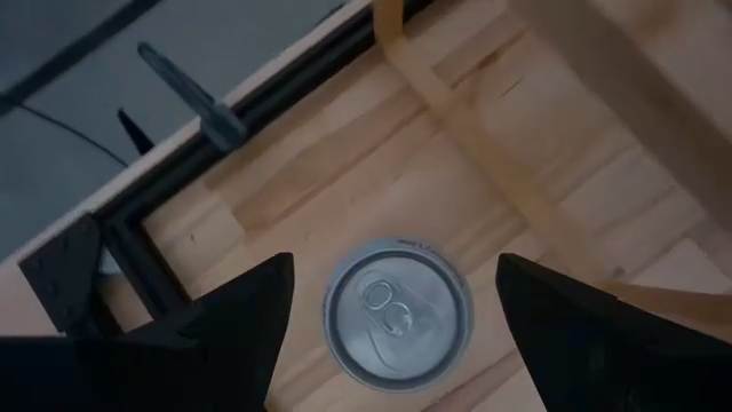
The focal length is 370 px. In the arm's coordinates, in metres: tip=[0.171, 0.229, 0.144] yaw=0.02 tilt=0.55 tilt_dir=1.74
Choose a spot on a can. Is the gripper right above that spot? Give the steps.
Can: pixel (397, 302)
Spot straight below the gripper: (403, 275)
Error right in the image: about -0.002 m
Error up in the image: about -0.009 m
Image right, in the arm's axes = (cos(yaw), sin(yaw)) = (cos(0.02), sin(0.02)) = (1.000, 0.020)
Image up, in the arm's axes = (-sin(yaw), cos(yaw)) = (-0.020, 1.000)
Move = error right * image right + error up * image up = -0.002 * (1.000, 0.020) + (-0.009) * (-0.020, 1.000) = (-0.002, -0.009) m
Target = tip + move = (0.171, 0.229) + (-0.002, -0.009) = (0.169, 0.220) m
Length of the move = sqrt((-0.002)^2 + (-0.009)^2) = 0.009 m
Lined up (within 0.02 m)? 0.009 < 0.02, so yes
